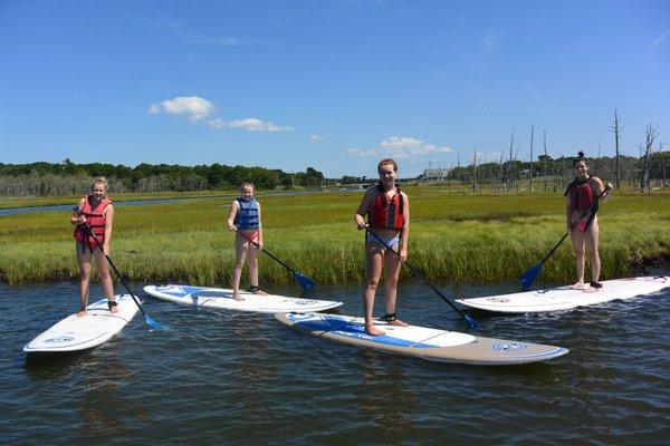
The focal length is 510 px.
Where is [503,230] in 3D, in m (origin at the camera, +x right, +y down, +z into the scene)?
(6.43, 0.28, 19.64)

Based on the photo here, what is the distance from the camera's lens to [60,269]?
604 inches

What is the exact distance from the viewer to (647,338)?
7.98m

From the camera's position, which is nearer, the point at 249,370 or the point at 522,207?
the point at 249,370

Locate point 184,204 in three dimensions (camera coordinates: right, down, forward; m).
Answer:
(-18.08, -2.22, 61.81)

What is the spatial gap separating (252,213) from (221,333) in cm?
269

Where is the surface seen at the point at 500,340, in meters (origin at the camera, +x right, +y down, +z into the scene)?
(2.40, 1.71, 7.44)

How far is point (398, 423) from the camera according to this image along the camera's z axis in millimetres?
5504

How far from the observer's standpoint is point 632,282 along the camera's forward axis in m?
11.2

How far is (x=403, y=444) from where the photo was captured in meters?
5.06

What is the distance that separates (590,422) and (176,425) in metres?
4.39

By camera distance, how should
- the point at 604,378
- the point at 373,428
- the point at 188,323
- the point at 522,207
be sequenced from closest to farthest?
the point at 373,428, the point at 604,378, the point at 188,323, the point at 522,207

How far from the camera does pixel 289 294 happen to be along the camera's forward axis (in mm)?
12641

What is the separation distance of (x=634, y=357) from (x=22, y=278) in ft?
50.0

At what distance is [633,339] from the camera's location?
26.1 ft

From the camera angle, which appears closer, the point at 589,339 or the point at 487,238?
the point at 589,339

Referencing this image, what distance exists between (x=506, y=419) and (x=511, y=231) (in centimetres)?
1432

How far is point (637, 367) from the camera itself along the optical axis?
6.80m

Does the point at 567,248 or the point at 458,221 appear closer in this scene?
the point at 567,248

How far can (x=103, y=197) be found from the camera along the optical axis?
9062 millimetres

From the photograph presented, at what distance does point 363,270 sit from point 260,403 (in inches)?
319

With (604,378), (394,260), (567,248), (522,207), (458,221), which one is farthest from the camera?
(522,207)

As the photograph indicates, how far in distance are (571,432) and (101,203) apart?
7.91m
